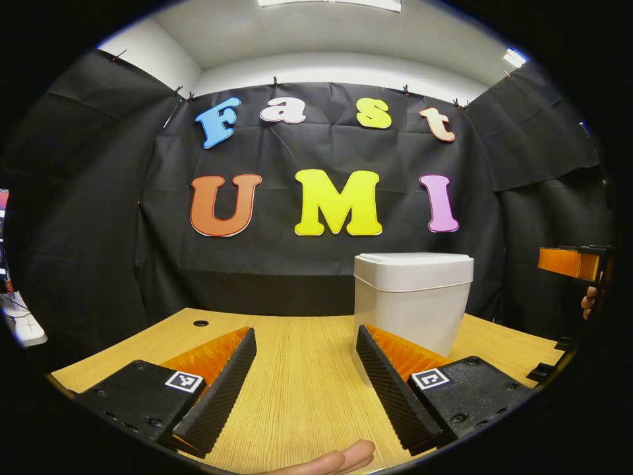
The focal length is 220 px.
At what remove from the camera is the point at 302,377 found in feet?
1.035

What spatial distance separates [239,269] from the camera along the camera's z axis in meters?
0.706

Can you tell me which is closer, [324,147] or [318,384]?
[318,384]

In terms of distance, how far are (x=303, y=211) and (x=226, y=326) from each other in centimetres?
52.0

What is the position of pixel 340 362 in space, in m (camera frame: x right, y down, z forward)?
(0.055, 0.304, 0.377)

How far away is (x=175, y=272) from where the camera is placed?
66.3 centimetres

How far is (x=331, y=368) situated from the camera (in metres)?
0.353

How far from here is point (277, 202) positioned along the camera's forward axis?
76.2 cm

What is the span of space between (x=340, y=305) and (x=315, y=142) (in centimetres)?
74.6

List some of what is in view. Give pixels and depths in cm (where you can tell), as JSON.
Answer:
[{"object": "ceiling", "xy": [317, 32]}, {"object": "cloth wall", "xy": [87, 217]}, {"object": "desktop", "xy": [304, 369], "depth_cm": 34.6}, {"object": "garbage bin", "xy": [413, 300], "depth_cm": 25.3}]

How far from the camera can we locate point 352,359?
0.387 meters

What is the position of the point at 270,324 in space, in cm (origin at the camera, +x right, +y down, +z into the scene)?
(-14.2, 30.7, 59.5)

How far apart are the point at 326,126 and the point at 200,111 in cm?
64.1

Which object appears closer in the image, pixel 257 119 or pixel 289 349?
pixel 289 349

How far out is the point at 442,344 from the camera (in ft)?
0.843

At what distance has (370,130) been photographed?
860 millimetres

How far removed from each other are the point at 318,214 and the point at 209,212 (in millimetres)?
415

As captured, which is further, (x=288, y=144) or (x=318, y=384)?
(x=288, y=144)
